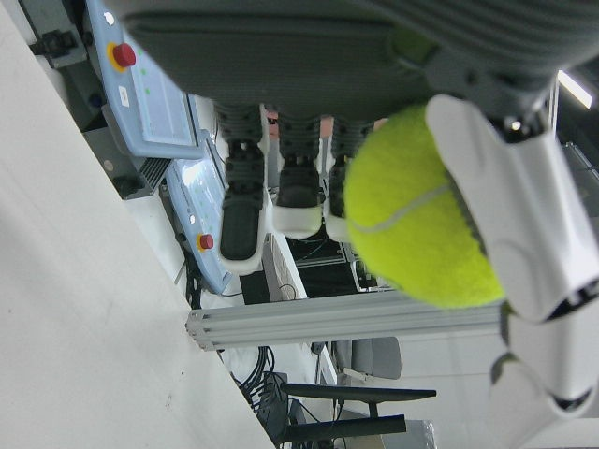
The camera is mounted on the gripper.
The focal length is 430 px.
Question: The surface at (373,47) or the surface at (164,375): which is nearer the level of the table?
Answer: Of the surface at (373,47) and the surface at (164,375), the surface at (164,375) is lower.

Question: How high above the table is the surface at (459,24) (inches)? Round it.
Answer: Relative to the table, the height of the surface at (459,24) is 14 inches.

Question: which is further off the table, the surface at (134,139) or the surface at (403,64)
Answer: Of the surface at (134,139) and the surface at (403,64), the surface at (403,64) is higher.

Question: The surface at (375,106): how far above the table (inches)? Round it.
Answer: Relative to the table, the height of the surface at (375,106) is 14 inches.

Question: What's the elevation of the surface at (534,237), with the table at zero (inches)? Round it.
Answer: Measured up from the table, the surface at (534,237) is at 15 inches.

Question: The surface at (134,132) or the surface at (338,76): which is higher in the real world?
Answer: The one that's higher is the surface at (338,76).

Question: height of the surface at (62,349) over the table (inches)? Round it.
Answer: Relative to the table, the height of the surface at (62,349) is 0 inches.

